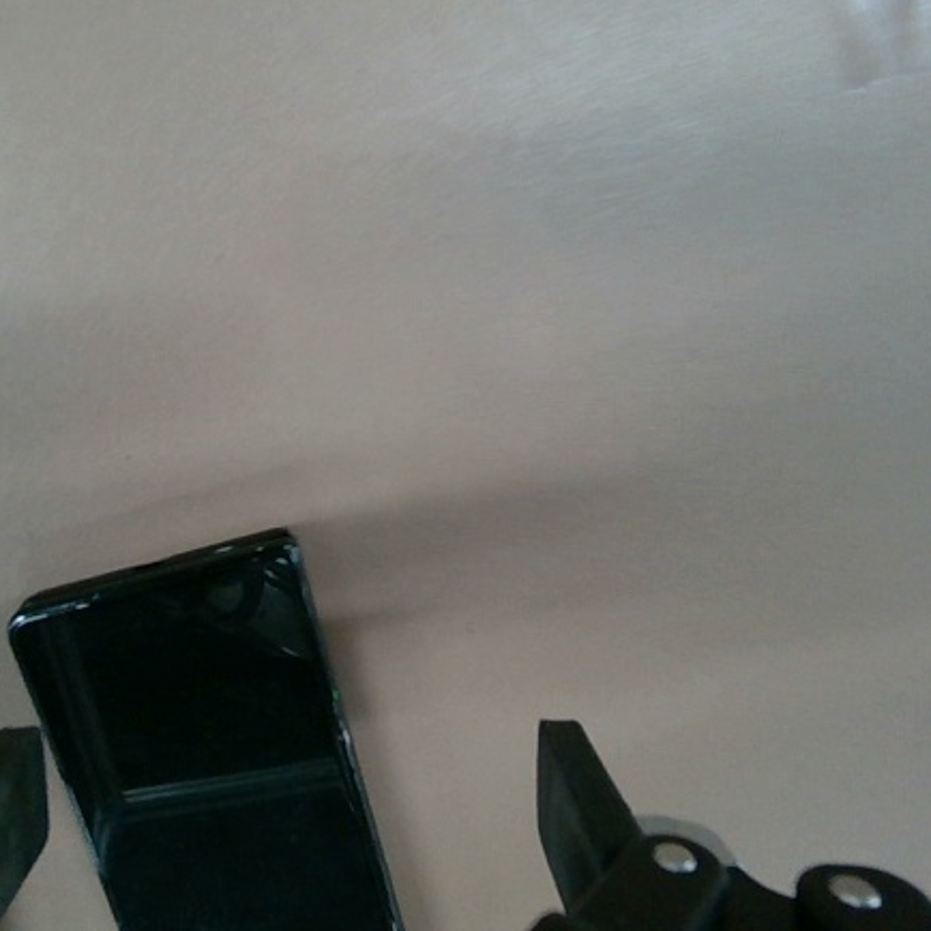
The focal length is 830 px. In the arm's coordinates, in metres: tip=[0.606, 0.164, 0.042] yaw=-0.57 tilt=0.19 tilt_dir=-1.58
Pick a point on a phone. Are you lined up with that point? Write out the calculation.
Phone: at (181, 685)
Spot straight below the gripper: (288, 639)
Offset right in the image ≈ -0.026 m
Offset up in the image ≈ -0.011 m
Image right, in the arm's axes = (cos(yaw), sin(yaw)) = (cos(-0.57), sin(-0.57)) = (0.842, -0.540)
Image up, in the arm's axes = (-sin(yaw), cos(yaw)) = (0.540, 0.842)
Move = offset right × image right + offset up × image up = -0.026 × (0.842, -0.540) + (-0.011) × (0.540, 0.842) = (-0.028, 0.005) m
New position = tip + move = (0.606, 0.164) + (-0.028, 0.005) = (0.578, 0.169) m
Length of the move = √((-0.028)² + 0.005²) = 0.028 m
Lined up (within 0.02 m)? 0.028 ≥ 0.02, so no
